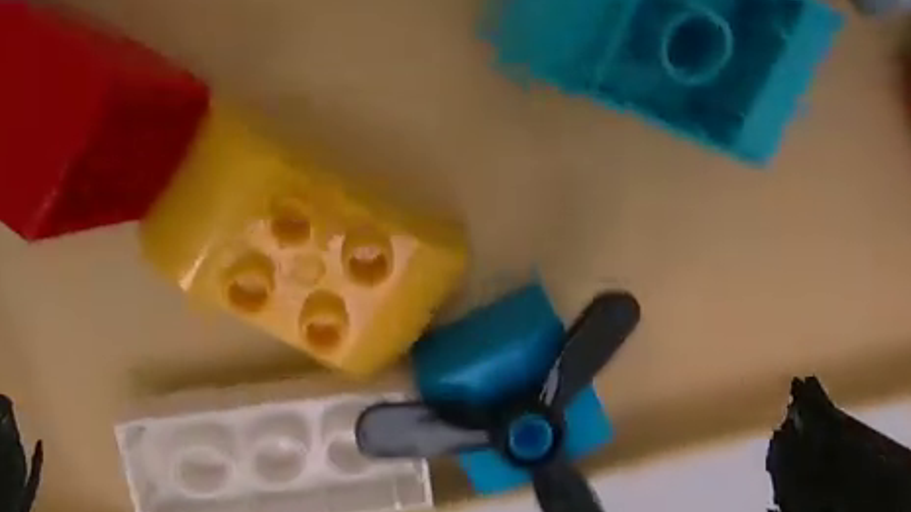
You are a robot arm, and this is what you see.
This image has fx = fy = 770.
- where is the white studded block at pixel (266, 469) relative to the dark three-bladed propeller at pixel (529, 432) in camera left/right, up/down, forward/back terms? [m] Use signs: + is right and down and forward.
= (-0.055, 0.015, 0.018)
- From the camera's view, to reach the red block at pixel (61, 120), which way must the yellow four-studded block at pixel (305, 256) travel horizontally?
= left
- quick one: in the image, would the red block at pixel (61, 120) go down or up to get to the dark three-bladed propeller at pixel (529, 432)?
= down
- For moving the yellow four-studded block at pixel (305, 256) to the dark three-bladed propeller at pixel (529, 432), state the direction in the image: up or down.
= down
